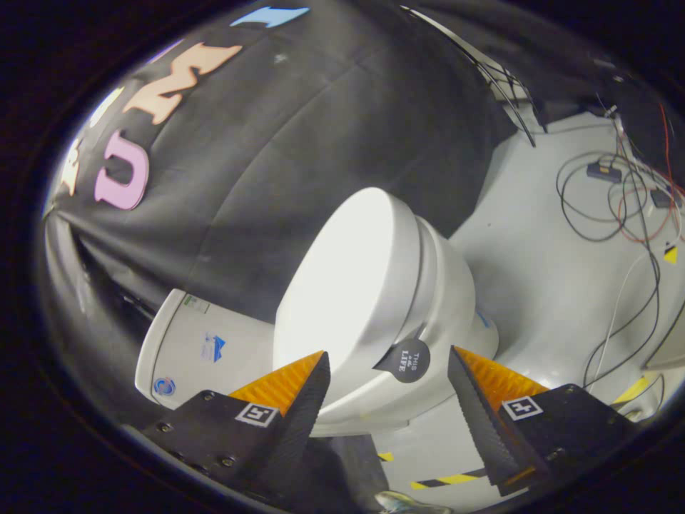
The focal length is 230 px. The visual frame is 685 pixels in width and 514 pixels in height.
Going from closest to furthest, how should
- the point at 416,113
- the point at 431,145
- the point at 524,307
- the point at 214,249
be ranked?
the point at 524,307 → the point at 416,113 → the point at 431,145 → the point at 214,249

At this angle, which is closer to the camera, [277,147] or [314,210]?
[277,147]

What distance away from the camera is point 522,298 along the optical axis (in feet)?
1.419

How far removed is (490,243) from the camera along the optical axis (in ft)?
2.014

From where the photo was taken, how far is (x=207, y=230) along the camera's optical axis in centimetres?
68.6

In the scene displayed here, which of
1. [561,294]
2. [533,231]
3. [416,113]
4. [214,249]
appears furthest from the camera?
[214,249]

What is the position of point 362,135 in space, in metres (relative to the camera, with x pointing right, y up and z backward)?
(0.038, 0.394, -0.578)

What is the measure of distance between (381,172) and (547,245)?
52.9 cm

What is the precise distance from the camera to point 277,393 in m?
0.091

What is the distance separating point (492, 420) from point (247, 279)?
85.5 cm

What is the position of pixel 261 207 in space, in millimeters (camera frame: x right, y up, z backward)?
(-251, 171, -672)

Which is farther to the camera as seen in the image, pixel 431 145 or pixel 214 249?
pixel 214 249

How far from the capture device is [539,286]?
40.4cm

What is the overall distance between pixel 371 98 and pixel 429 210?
1.509ft

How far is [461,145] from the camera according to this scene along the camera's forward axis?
2.043 ft

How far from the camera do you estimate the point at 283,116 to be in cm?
52.7

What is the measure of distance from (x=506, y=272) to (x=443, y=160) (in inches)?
17.46

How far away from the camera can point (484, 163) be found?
0.698 meters

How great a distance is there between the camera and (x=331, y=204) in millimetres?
693

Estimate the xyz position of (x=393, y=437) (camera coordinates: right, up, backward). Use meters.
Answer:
(0.107, -0.582, -0.454)

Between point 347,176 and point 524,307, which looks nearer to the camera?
point 524,307

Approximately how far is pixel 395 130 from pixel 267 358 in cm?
76.2

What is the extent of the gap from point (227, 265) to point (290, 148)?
491mm
